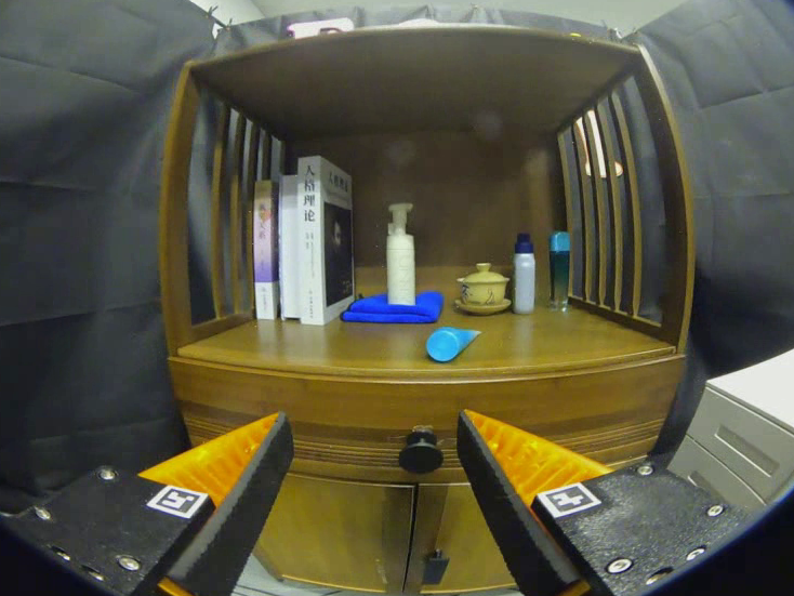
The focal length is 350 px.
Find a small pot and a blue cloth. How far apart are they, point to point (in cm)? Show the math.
Small pot: pixel (481, 283), depth ≈ 51.1 cm
Blue cloth: pixel (371, 310), depth ≈ 50.2 cm
Offset in the image plane ≈ 17.0 cm
Depth offset = 51.1 - 50.2 = 0.9 cm
Distance = √(offset in the image plane² + depth offset²) = √(17.0² + 0.9²) = 17.0 cm
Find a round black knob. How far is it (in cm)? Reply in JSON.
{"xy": [420, 457], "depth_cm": 23.6}
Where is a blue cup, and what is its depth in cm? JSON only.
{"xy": [448, 341], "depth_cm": 31.1}
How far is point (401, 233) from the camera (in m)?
0.546
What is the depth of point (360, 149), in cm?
64.3
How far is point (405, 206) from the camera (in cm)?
53.7
